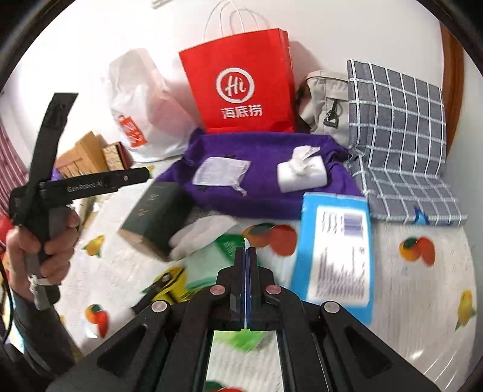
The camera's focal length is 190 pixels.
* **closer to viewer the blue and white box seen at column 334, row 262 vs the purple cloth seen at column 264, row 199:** The blue and white box.
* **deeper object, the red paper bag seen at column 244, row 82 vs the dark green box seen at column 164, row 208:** The red paper bag.
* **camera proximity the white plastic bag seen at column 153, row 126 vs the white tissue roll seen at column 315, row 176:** The white tissue roll.
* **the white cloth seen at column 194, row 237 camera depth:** 0.24 metres.
